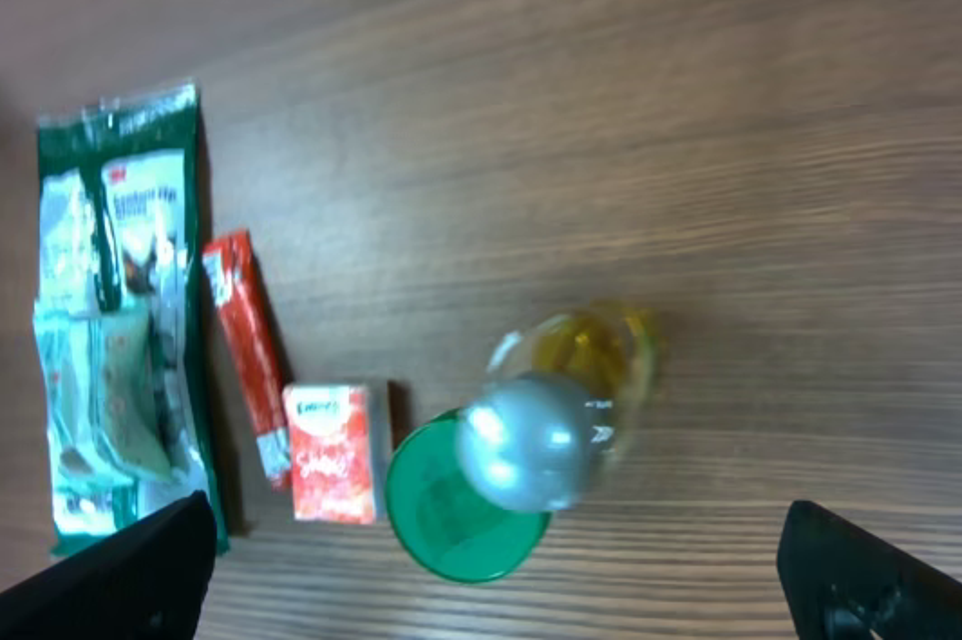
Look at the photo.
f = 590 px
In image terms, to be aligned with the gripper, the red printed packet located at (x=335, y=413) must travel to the right.
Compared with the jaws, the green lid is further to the left in the image.
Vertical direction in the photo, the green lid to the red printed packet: up.
